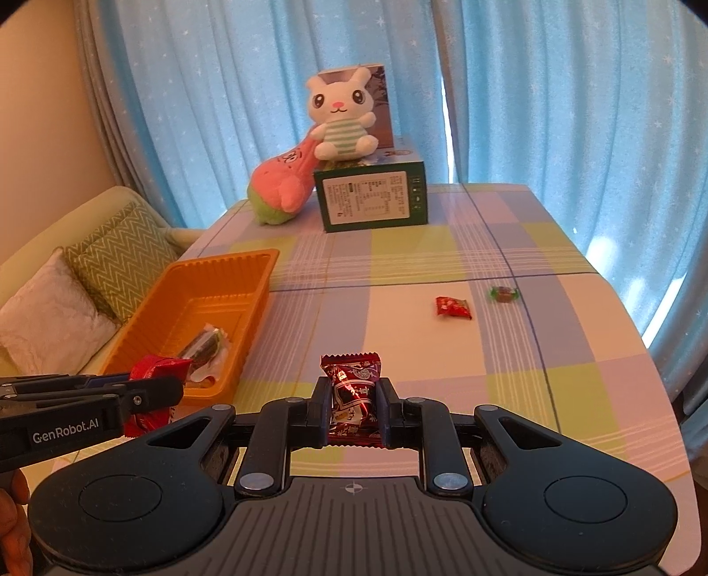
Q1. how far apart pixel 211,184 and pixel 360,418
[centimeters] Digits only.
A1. 138.0

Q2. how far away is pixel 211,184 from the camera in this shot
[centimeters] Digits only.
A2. 123.6

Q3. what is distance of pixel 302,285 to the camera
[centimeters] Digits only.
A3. 53.1

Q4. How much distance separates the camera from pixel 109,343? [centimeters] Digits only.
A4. 100.5

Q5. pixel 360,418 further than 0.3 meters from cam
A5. no

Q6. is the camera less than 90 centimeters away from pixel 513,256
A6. yes

